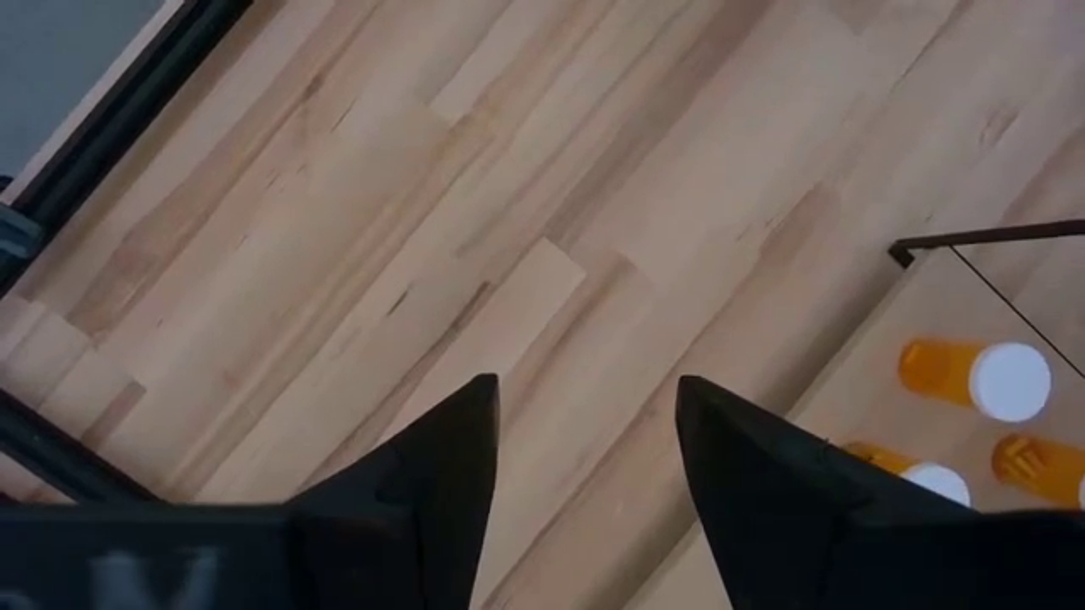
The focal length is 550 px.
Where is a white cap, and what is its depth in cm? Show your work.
Location: (1011, 371)
Edge pixels: (970, 382), (1050, 382)
Apparent size = 1050 − 970 = 80 px
Actual size ≈ 4.6 cm
Distance from the camera = focal length × actual size ÷ apparent size = 550 × 4.6 ÷ 80 = 31.6 cm
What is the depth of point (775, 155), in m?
0.408
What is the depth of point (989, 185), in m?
0.427
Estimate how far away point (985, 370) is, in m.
0.310
